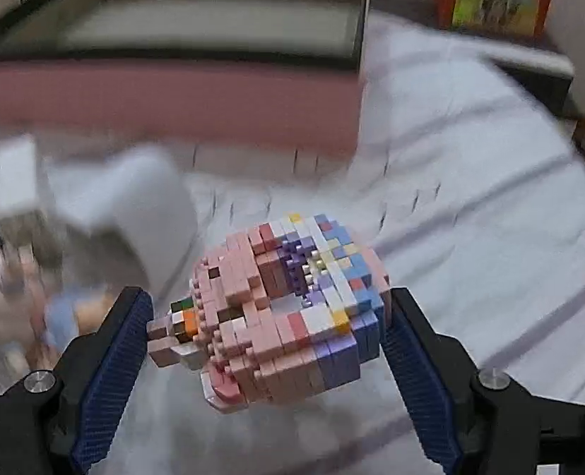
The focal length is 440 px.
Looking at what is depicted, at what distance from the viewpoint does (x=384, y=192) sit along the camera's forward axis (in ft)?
0.647

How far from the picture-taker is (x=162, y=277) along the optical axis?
0.154 metres

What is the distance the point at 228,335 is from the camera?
0.306 ft

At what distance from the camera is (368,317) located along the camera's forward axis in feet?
0.319

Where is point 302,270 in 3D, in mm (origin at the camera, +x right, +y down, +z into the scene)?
(3, 8, 106)

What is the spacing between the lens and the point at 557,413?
0.227ft

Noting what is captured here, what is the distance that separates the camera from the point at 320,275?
10.3 cm

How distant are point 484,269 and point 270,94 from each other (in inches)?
4.89

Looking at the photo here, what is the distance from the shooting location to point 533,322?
5.94 inches

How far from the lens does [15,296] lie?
5.01 inches

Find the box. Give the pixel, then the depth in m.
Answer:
[157, 97], 0.209 m

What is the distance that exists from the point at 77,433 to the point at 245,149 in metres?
0.175

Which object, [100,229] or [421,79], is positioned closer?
[100,229]

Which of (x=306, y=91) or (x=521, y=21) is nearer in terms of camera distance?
(x=306, y=91)

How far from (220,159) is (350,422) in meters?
0.141

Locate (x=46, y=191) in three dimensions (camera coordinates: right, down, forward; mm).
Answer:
(-108, -18, 169)

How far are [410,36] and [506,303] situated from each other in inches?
9.36

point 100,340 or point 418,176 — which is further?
point 418,176
